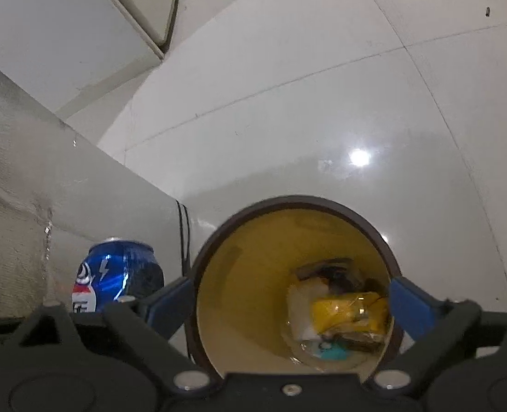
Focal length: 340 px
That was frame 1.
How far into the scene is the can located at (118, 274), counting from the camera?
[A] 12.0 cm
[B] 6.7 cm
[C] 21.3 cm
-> [C]
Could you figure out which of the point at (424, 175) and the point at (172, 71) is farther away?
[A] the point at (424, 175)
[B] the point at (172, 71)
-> [B]
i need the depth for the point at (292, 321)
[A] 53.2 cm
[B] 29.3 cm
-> [A]
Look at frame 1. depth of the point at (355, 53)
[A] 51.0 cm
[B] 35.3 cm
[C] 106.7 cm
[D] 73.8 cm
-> [D]
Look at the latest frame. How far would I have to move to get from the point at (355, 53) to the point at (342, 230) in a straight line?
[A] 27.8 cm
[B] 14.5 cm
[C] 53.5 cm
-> [C]
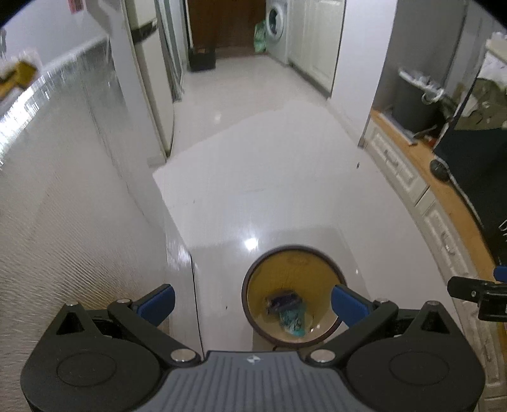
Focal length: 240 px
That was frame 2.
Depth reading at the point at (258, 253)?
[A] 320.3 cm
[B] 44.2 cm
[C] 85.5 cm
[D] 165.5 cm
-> [C]
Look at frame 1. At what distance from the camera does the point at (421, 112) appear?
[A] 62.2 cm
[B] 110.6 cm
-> [A]
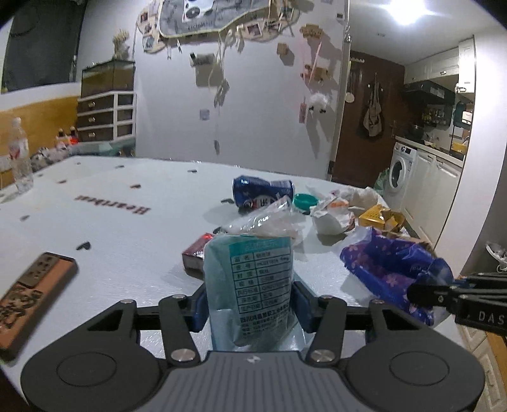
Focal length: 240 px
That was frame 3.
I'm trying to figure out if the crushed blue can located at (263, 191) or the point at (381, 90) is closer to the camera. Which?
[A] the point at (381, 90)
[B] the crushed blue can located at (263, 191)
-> [B]
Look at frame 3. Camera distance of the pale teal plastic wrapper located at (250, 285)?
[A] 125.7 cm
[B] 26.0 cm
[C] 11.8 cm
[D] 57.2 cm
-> [C]
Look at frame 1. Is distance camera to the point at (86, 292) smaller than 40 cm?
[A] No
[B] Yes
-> [B]
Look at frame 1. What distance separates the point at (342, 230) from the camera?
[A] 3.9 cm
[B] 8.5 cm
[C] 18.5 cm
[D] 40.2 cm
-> [D]
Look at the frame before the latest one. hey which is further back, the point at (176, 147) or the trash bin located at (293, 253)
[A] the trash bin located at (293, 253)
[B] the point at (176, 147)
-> [B]
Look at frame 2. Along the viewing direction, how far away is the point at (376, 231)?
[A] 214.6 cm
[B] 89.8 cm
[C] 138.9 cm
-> [B]
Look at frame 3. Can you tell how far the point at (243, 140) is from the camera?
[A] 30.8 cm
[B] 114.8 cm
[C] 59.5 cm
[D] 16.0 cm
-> [B]
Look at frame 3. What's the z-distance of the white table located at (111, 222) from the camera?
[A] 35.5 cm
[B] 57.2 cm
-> [A]
